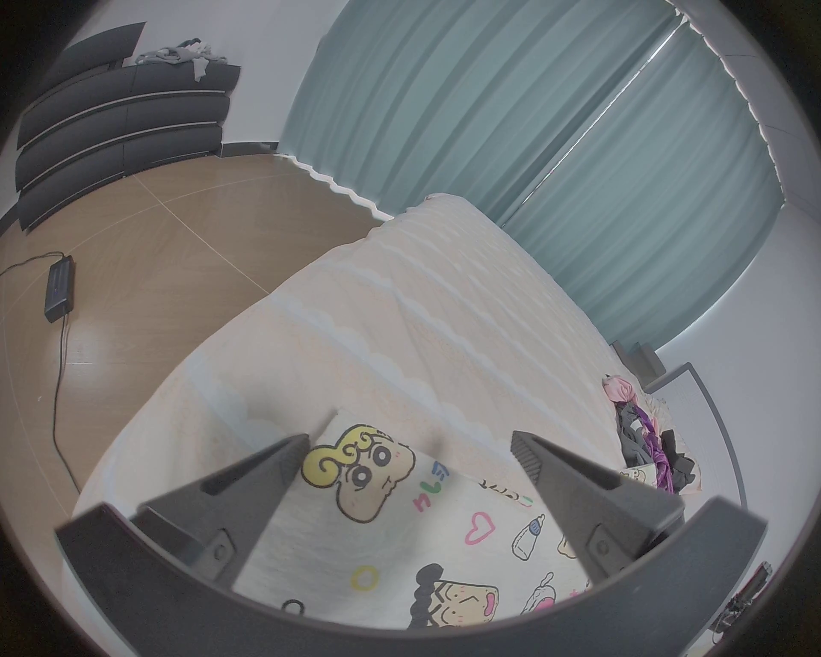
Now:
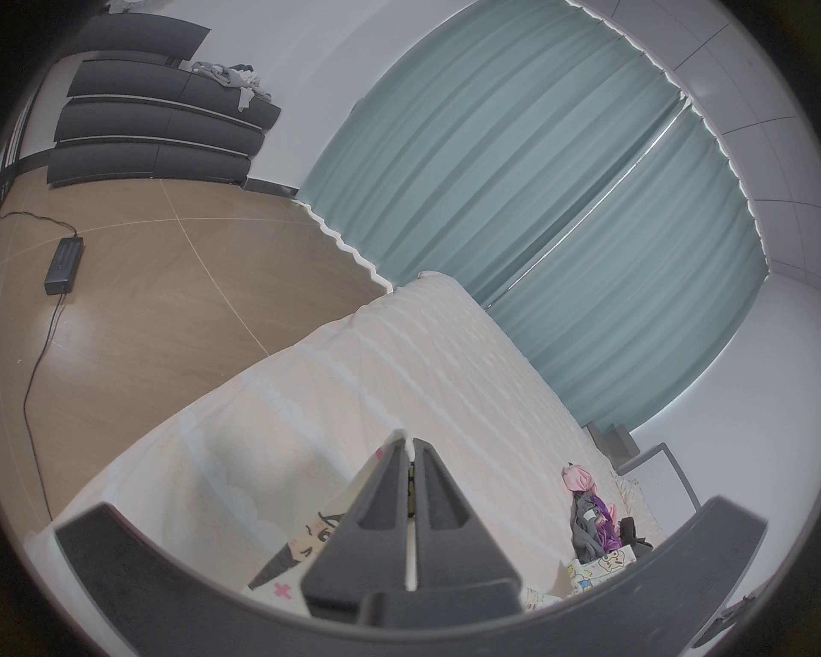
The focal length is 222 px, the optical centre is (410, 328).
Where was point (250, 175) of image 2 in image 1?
[224, 140]
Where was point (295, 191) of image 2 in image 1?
[275, 145]
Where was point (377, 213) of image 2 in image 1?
[368, 146]
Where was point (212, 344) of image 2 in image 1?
[226, 309]
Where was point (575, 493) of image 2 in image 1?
[616, 404]
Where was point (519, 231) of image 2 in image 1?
[525, 142]
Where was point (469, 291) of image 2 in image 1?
[481, 209]
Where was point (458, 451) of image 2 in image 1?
[510, 355]
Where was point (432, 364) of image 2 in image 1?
[463, 270]
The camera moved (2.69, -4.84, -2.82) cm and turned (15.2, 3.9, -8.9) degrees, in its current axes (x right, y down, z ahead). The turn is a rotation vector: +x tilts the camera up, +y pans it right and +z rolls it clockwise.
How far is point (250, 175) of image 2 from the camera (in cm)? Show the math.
Match in image 1: (224, 140)
Lens distortion: too large to triangulate
Depth by eye ≈ 105.7 cm
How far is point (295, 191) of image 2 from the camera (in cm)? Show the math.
Match in image 1: (275, 145)
Lens distortion: too large to triangulate
Depth by eye ≈ 144.5 cm
